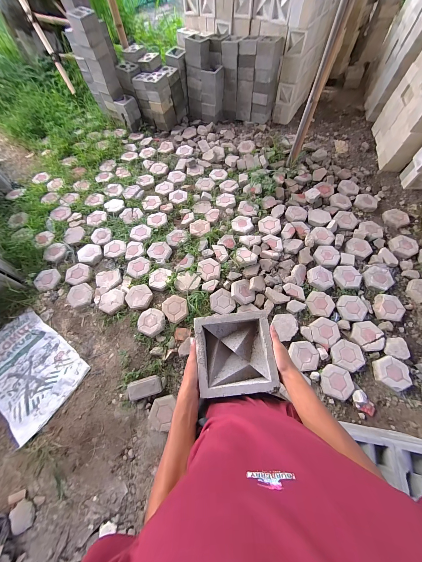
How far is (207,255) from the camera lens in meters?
1.79

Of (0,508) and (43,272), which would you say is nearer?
(0,508)

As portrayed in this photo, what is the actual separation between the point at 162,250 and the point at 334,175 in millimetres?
2011

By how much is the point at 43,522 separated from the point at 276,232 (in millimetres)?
2457

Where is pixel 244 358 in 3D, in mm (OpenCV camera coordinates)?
(92, 211, 541)

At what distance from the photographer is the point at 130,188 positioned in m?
2.19

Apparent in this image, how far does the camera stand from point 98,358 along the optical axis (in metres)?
1.43

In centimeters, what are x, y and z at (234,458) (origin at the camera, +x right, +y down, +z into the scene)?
(2.9, 21.5, 24.1)

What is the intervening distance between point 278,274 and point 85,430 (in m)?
1.75

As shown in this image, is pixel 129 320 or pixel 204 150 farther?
pixel 204 150

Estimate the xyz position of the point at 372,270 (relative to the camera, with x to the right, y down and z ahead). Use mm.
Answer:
(1336, -88, 1647)

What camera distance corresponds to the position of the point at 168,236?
1899 millimetres

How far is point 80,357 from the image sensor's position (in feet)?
4.70

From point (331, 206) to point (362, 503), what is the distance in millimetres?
2301

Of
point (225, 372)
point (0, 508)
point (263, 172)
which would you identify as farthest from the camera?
point (263, 172)

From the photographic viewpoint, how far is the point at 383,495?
0.20 metres

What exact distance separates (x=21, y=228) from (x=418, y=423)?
11.570ft

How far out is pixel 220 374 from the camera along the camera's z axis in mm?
526

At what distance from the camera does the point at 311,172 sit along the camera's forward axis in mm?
2147

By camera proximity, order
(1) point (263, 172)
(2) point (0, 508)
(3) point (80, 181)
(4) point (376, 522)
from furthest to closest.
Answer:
(3) point (80, 181) > (1) point (263, 172) > (2) point (0, 508) > (4) point (376, 522)

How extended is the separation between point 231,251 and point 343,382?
49.82 inches

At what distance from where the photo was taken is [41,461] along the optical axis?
116.4 cm

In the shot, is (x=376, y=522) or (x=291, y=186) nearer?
(x=376, y=522)
